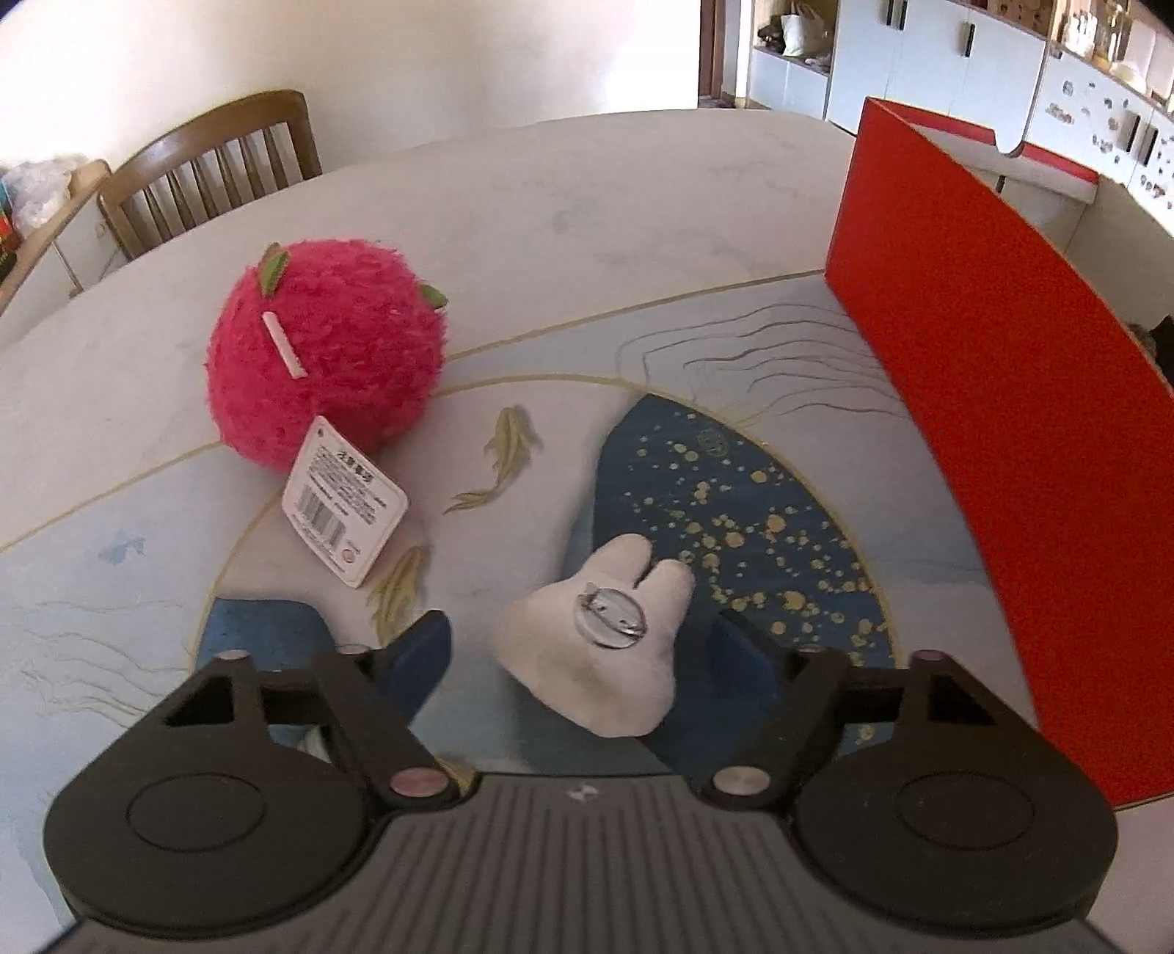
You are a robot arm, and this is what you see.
1. To grasp the white plush badge, what opening width is needed, in m?
0.041 meters
